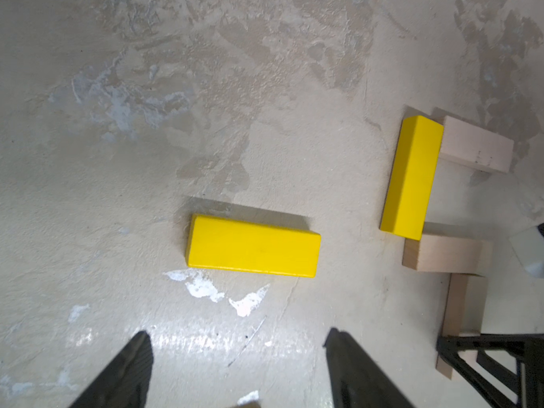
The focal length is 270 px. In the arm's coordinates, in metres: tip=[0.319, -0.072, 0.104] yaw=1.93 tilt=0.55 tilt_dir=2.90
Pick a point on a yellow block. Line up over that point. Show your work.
Yellow block: pixel (230, 245)
Spot straight below the gripper: (204, 272)
Error right in the picture: about 0.014 m
Error up in the picture: about 0.019 m
Picture right, in the arm's axes = (cos(yaw), sin(yaw)) = (cos(1.93), sin(1.93)) = (-0.352, 0.936)
Picture up, in the arm's axes = (-sin(yaw), cos(yaw)) = (-0.936, -0.352)
Move = error right * picture right + error up * picture up = 0.014 * (-0.352, 0.936) + 0.019 * (-0.936, -0.352) = (-0.023, 0.006) m
New position = tip + move = (0.319, -0.072) + (-0.023, 0.006) = (0.296, -0.066) m
Length of the move = sqrt((-0.023)^2 + 0.006^2) = 0.024 m
Lined up before moving (within 0.02 m)? 0.024 >= 0.02, so no
